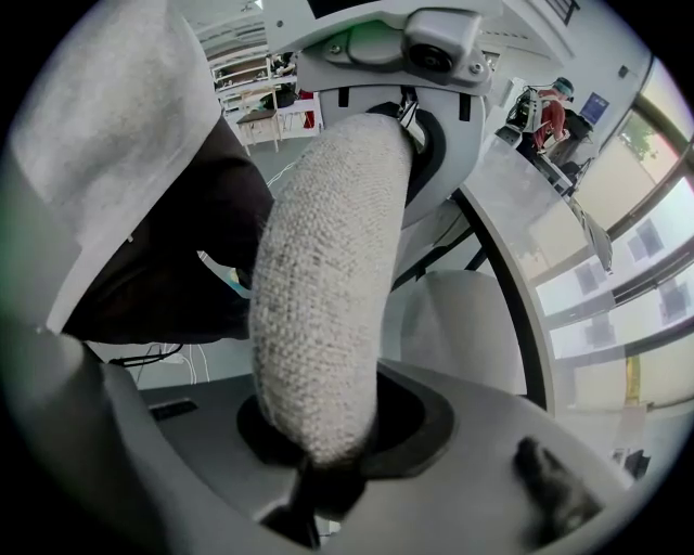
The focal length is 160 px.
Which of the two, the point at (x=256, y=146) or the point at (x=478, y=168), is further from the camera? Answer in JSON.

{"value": "point at (x=256, y=146)"}

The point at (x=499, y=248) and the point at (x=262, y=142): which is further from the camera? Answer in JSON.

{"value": "point at (x=262, y=142)"}

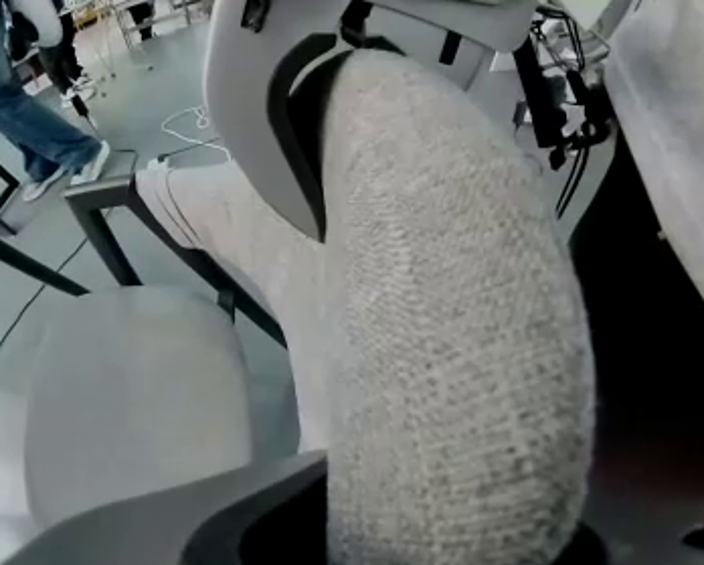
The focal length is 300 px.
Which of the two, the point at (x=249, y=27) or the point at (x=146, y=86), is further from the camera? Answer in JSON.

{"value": "point at (x=146, y=86)"}

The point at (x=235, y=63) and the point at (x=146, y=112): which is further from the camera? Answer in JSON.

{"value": "point at (x=146, y=112)"}

